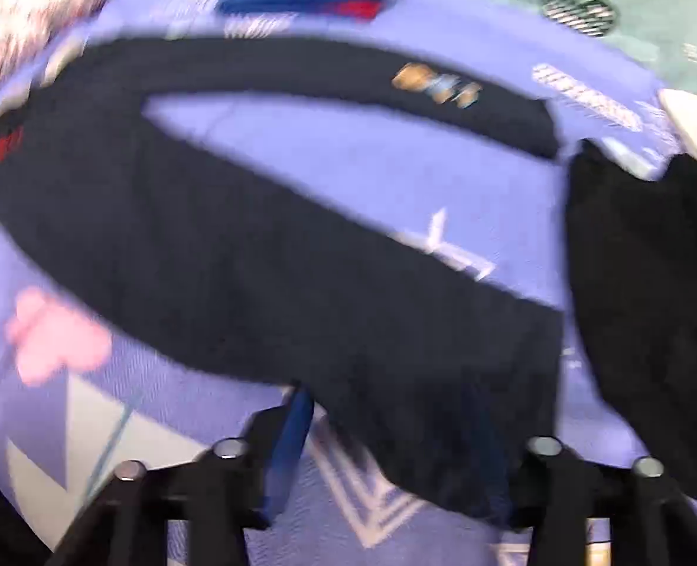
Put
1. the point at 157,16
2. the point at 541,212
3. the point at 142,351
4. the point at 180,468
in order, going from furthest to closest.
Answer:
the point at 157,16 → the point at 541,212 → the point at 142,351 → the point at 180,468

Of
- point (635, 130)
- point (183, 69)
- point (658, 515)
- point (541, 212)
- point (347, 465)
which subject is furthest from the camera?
point (635, 130)

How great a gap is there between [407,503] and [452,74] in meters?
0.392

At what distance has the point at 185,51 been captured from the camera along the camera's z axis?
326 mm

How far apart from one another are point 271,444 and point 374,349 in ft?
0.313

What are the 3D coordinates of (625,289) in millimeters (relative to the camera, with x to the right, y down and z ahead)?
(185, 4, 193)

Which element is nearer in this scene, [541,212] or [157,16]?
[541,212]

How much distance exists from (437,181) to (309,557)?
0.816ft

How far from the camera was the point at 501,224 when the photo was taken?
0.242m

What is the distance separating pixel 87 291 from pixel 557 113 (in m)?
0.470

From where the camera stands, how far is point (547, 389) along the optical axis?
164mm

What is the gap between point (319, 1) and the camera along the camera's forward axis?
1.199 feet

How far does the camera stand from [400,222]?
23.4cm

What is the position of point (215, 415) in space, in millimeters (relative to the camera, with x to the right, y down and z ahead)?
(-60, 58, 146)

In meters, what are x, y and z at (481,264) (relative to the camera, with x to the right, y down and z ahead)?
(0.084, -0.012, 0.220)

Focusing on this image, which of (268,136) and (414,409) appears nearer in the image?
(414,409)

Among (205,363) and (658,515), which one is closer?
(658,515)

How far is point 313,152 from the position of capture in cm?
26.6

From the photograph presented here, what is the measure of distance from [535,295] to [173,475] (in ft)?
0.710

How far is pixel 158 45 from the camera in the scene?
1.110 ft

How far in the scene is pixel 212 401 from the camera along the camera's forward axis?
15.0cm

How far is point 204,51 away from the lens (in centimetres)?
32.9

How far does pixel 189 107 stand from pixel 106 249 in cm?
18.3
